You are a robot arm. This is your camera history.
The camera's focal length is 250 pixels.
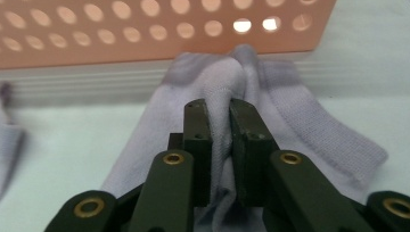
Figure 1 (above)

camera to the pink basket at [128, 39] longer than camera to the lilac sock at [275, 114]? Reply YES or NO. YES.
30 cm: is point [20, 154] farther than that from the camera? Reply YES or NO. NO.
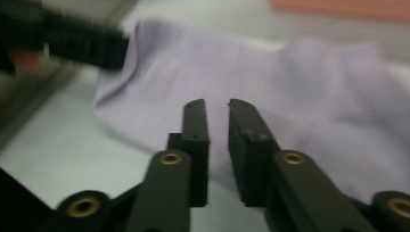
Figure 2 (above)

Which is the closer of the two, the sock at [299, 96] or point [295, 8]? sock at [299, 96]
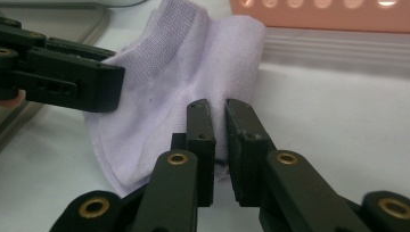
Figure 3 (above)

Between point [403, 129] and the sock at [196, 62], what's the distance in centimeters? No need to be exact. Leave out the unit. 10
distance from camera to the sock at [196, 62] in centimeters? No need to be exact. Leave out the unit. 11
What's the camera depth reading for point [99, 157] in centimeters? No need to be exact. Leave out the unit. 12
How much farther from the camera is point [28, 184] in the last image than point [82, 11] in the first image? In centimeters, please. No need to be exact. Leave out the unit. 3
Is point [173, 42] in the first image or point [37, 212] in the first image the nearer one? point [37, 212] in the first image
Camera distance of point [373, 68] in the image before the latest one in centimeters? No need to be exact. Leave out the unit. 12
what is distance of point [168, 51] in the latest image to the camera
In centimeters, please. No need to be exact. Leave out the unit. 11
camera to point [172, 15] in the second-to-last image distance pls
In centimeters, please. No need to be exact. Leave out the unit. 21
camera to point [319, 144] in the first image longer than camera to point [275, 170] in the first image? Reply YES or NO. YES.
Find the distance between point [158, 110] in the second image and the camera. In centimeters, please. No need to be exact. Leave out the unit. 15
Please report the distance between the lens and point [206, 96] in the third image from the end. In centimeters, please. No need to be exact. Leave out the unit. 10
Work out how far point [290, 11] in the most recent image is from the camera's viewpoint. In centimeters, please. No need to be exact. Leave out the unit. 15
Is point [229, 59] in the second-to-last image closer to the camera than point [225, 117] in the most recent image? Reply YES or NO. NO.
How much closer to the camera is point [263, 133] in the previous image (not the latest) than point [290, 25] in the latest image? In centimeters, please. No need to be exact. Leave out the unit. 9
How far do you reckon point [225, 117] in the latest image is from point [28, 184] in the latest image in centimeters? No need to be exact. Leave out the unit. 13
